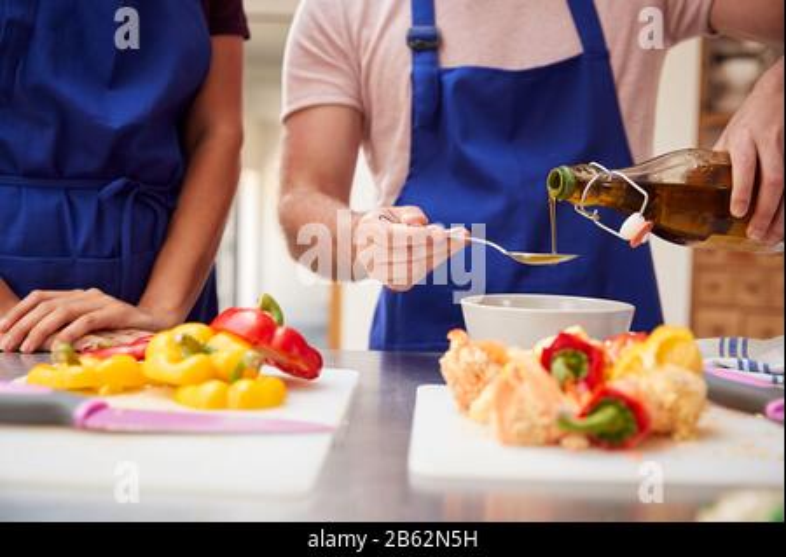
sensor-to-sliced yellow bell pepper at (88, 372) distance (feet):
4
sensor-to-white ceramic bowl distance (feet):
4
